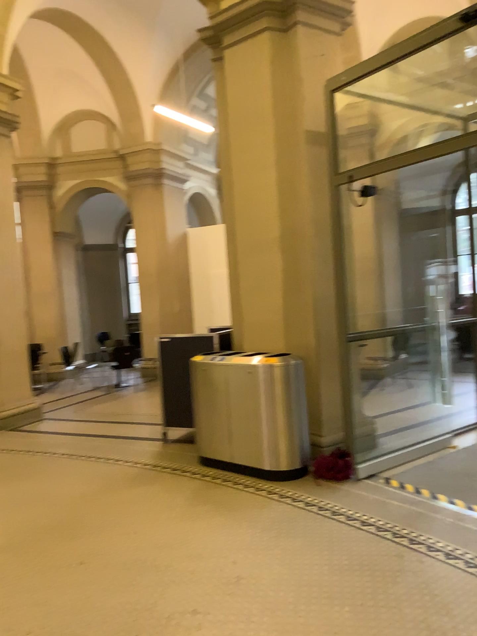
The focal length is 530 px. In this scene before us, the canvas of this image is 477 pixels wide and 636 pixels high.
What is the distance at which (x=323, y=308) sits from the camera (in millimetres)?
4770

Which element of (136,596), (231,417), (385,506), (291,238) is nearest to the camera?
(136,596)

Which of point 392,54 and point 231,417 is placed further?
point 231,417

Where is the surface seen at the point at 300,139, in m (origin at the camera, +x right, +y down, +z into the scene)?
(0.56, -1.61, 4.84)

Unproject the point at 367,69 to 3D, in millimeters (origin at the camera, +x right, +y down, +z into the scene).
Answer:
(983, -1890, 4062)

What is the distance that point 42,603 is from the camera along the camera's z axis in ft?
9.17

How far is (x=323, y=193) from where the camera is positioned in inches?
187

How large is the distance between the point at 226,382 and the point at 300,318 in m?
0.96

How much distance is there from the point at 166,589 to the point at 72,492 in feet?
6.02

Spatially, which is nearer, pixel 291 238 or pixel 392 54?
pixel 392 54

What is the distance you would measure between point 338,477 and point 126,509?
5.39 ft

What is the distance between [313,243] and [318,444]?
183cm

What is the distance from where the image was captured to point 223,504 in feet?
12.9

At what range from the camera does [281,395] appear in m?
4.37

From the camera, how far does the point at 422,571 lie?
285 centimetres

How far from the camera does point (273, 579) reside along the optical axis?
2869 millimetres

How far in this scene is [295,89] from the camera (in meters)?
4.87

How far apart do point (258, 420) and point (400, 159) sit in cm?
232

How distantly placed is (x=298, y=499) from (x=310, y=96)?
11.4ft

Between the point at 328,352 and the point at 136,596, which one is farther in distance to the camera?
the point at 328,352

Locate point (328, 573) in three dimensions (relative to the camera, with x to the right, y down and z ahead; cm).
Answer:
(48, 140, 288)

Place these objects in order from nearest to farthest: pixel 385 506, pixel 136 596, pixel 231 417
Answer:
pixel 136 596
pixel 385 506
pixel 231 417

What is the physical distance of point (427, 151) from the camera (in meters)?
3.76
